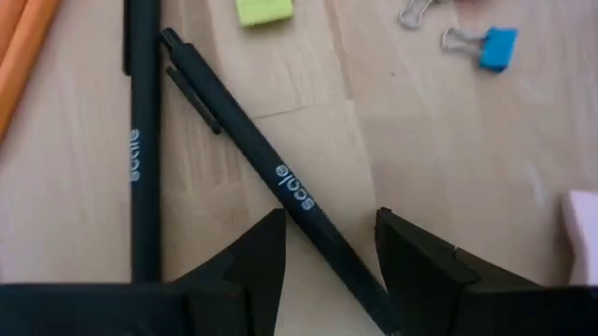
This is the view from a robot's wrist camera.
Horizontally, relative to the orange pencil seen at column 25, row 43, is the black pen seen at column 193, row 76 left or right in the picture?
right
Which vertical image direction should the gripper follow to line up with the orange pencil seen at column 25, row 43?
up
